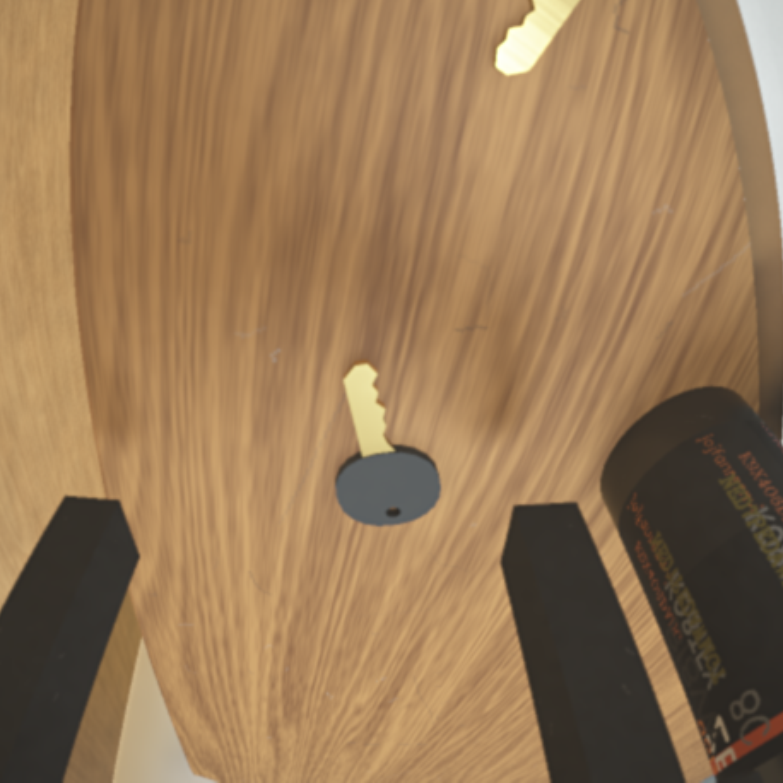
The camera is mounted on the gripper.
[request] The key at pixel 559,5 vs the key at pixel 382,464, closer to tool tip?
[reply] The key at pixel 382,464.
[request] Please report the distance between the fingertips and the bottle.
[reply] 9.0 cm.
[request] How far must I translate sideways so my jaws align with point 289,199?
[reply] Left by 0.3 cm.
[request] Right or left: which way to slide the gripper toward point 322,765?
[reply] Left.
